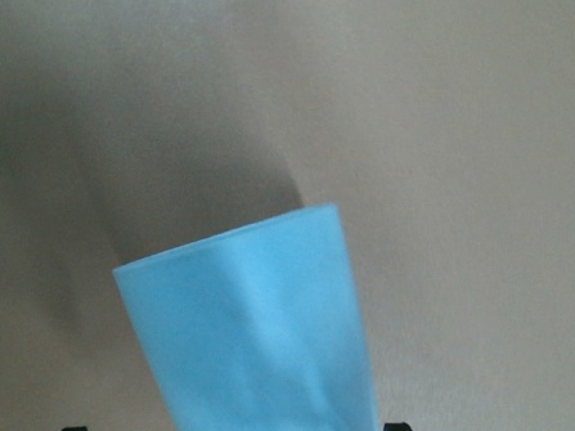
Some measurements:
The distance from the camera to pixel 493,119 comes out to two hundred seventeen millimetres.
The direct distance between pixel 540,8 and pixel 426,228 works out to one hundred seven millimetres.
The distance from the camera to pixel 540,8 is two hundred twenty-two millimetres.
In camera coordinates, pixel 488,422 has a depth of two hundred five millimetres.
Seen from the camera, pixel 286,61 lies at a depth of two hundred seventeen millimetres.
The vector from pixel 488,422 to pixel 504,270 has a length of sixty-four millimetres.
